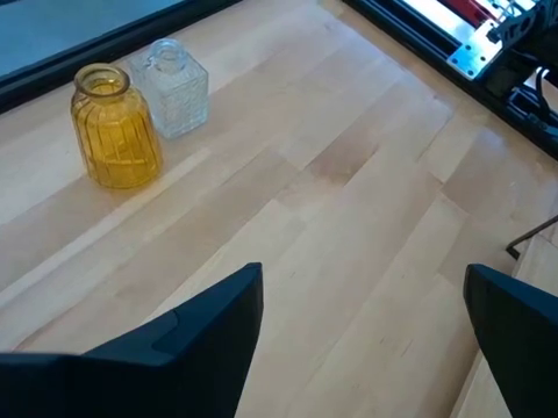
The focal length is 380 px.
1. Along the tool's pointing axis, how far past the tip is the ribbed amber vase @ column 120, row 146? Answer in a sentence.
Measured along the approach axis, the fingertips are short of the ribbed amber vase @ column 120, row 146 by 21.4 centimeters.
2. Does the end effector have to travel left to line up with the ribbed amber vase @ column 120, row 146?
Yes
